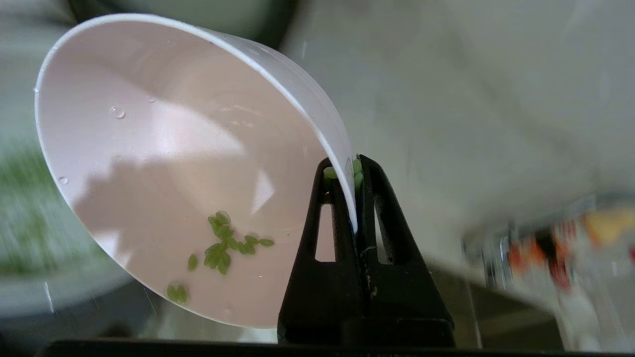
Between point [203, 283] and point [217, 65], the object deeper in the scene is point [203, 283].
From where the picture was taken, point [151, 228] is about 174 millimetres away.
The z-distance from the camera to point [135, 199] is 171 millimetres.
